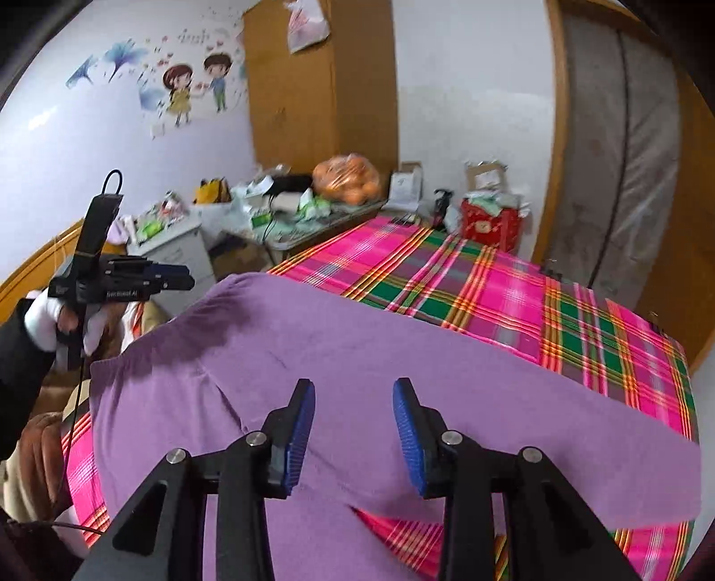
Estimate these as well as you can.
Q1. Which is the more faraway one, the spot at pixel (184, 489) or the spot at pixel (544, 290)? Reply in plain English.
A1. The spot at pixel (544, 290) is farther.

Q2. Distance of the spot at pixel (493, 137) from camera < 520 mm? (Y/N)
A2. N.

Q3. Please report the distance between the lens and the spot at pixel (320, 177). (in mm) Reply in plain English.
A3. 1056 mm.

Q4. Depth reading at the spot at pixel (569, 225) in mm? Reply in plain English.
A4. 1193 mm, roughly.

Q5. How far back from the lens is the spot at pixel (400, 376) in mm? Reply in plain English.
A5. It's about 256 mm away.

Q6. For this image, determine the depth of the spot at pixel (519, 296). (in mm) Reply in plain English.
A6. Its depth is about 354 mm.

